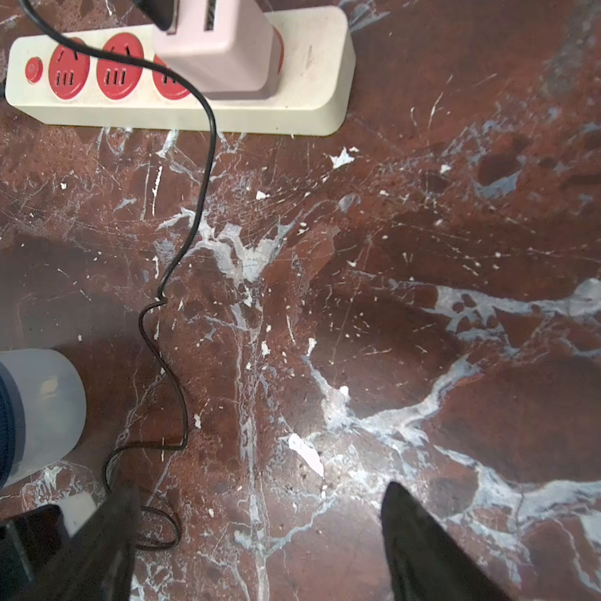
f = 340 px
Query: I need to center on the power strip. Shift left or right?
[A] right
[B] left
Result: [B] left
Query: From the camera's perspective on the wrist, up or down to point at the power strip?
[A] down
[B] up
Result: [B] up
Query: How far should the end effector advance along its axis to be level with the power strip?
[A] 27 inches
[B] 7 inches
[C] 14 inches
Result: [B] 7 inches
